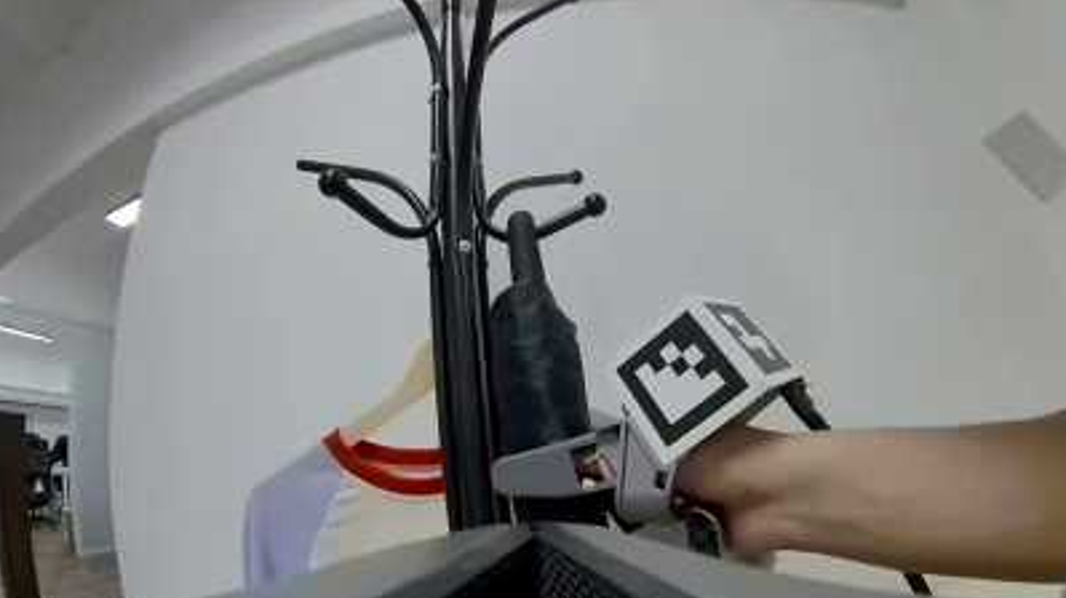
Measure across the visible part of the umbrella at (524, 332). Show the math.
True size ≈ 6.6 cm
Edge pixels: (489, 336), (574, 327)
Size in the image = √((574 − 489)² + (336 − 327)²) = 85 px
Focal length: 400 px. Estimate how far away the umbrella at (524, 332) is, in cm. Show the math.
Depth = focal length × true size / size in the image = 400 × 6.6 / 85 = 31.1 cm
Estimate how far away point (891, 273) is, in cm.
61.3
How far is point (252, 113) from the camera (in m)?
0.923
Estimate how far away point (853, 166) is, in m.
0.675
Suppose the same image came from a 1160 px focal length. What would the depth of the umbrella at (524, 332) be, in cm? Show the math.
Depth = focal length × true size / size in the image = 1160 × 6.6 / 85 = 90.1 cm
